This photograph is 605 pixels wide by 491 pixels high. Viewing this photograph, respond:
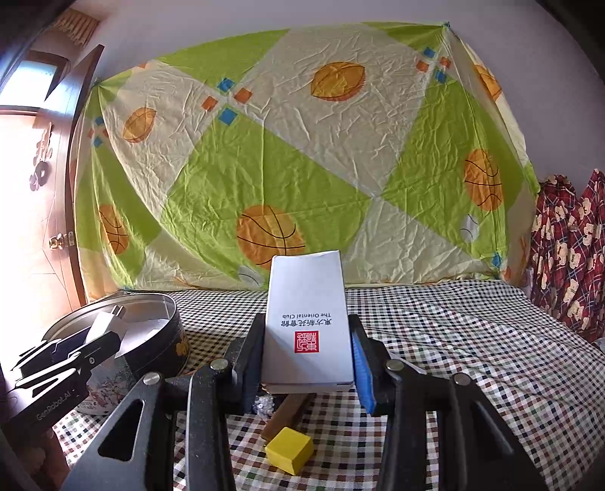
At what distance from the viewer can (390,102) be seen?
1.388ft

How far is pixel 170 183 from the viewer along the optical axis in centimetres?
49.2

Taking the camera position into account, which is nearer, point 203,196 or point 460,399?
point 460,399

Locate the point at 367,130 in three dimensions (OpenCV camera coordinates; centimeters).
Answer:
(13.8, -28.7, 44.3)

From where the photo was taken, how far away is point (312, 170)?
1.545ft

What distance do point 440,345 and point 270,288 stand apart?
0.281 m

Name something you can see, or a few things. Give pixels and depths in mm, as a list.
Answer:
- wooden stick (289, 410): 174 mm
- tin (151, 340): 208 mm
- red seal (307, 342): 100 mm
- yellow cube (289, 450): 126 mm

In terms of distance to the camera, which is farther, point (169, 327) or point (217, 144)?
point (217, 144)

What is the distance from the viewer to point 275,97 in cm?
43.8

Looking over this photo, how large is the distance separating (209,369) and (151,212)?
619mm

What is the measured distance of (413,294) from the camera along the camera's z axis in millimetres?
455

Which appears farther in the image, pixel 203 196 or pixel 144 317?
pixel 203 196

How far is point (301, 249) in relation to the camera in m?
0.512

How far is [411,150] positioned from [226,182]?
427 mm

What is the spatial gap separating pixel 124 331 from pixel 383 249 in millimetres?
489

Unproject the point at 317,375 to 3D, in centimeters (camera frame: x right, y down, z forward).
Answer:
(0.5, 4.9, 9.0)

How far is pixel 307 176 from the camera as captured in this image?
18.67 inches

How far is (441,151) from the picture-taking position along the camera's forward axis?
0.435 meters
